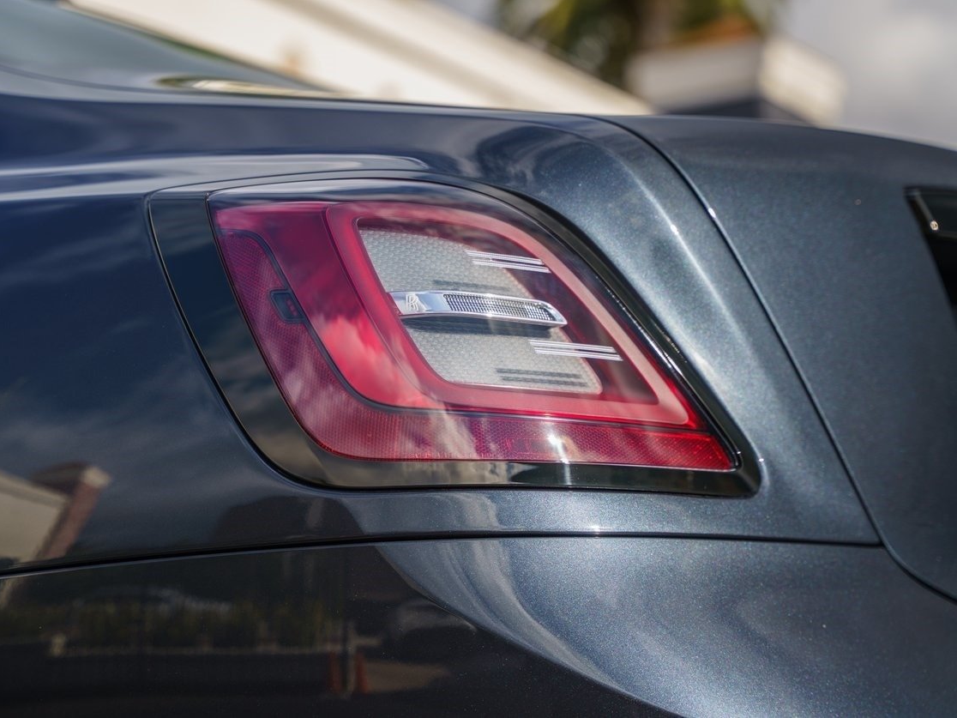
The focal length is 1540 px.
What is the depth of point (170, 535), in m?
0.82
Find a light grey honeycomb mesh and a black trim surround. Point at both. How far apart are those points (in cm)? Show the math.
Light grey honeycomb mesh: pixel (461, 339), depth ≈ 86.0 cm
Black trim surround: pixel (346, 472), depth ≈ 82.8 cm
Gap across the image ≈ 9.5 cm
Depth gap = 86.0 − 82.8 = 3.2 cm
Total distance = √(gap across the image² + depth gap²) = √(9.5² + 3.2²) = 10.0 cm
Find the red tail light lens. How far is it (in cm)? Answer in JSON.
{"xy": [452, 338], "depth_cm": 85.9}
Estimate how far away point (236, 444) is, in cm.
83.2
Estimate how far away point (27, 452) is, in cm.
83.5
